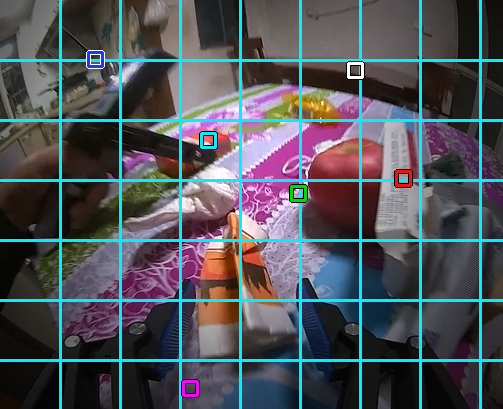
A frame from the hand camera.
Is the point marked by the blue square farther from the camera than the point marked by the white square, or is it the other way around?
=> the point marked by the blue square
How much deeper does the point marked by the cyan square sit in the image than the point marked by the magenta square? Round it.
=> 18 centimetres
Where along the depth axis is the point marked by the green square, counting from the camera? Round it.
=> 23 centimetres
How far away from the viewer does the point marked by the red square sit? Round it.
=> 12 centimetres
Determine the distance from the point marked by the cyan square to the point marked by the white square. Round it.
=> 114 centimetres
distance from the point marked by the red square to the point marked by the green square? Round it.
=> 12 centimetres
